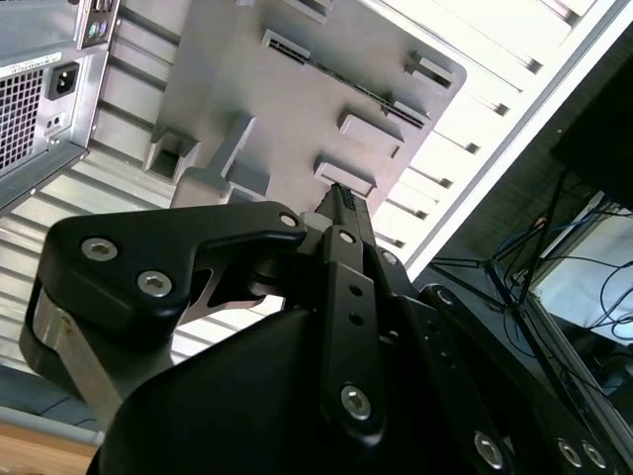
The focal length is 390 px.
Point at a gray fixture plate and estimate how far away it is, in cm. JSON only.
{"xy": [227, 76], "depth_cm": 32.0}
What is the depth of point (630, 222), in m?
1.163
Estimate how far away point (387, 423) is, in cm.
6.6
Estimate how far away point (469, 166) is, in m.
0.367
